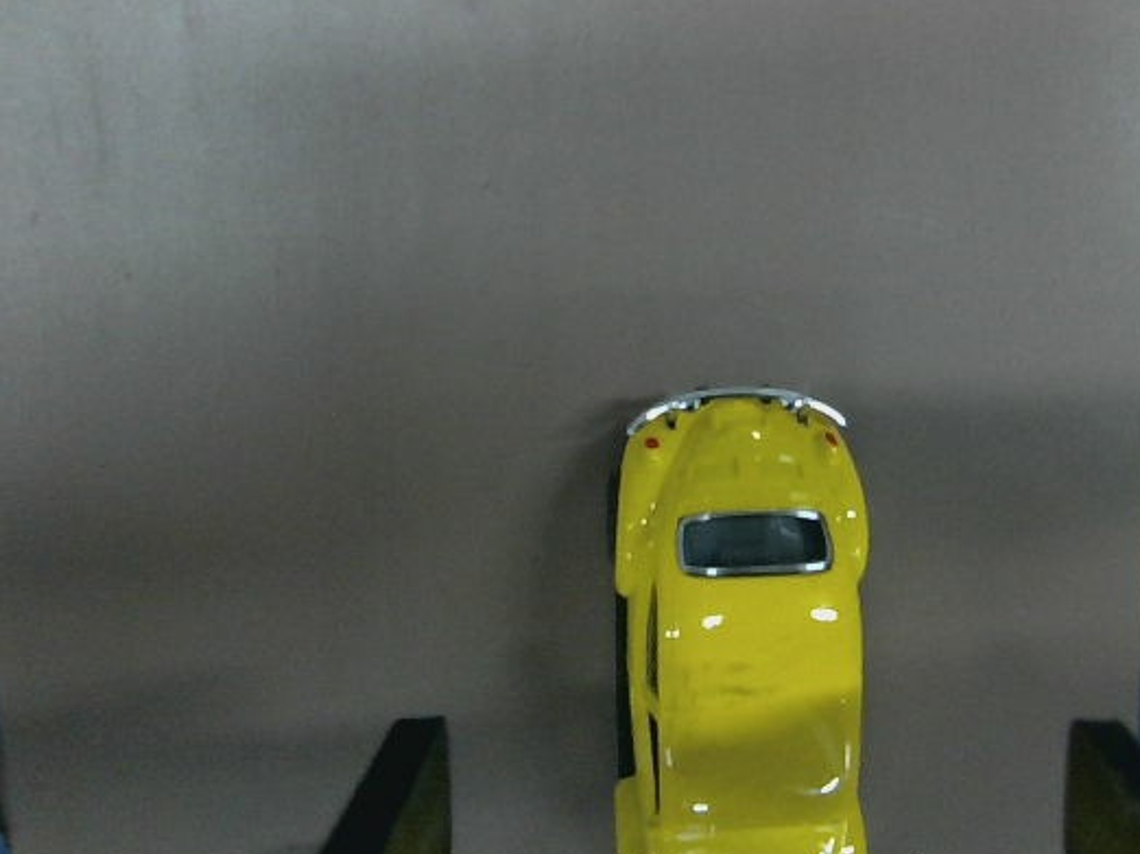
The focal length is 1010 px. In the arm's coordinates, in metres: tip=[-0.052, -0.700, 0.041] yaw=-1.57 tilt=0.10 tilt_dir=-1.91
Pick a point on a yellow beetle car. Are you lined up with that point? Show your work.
Yellow beetle car: at (739, 529)
Spot straight below the gripper: (746, 739)
Offset right in the picture ≈ 0.000 m
Offset up in the picture ≈ 0.033 m
Picture right, in the arm's axes = (cos(yaw), sin(yaw)) = (cos(-1.57), sin(-1.57)) = (0.001, -1.000)
Picture up, in the arm's axes = (-sin(yaw), cos(yaw)) = (1.000, 0.001)
Move = offset right * picture right + offset up * picture up = 0.000 * (0.001, -1.000) + 0.033 * (1.000, 0.001) = (0.033, 0.000) m
Target = tip + move = (-0.052, -0.700) + (0.033, 0.000) = (-0.019, -0.700) m
Length of the move = sqrt(0.033^2 + 0.000^2) = 0.033 m
Lined up (within 0.02 m)? 0.033 >= 0.02, so no
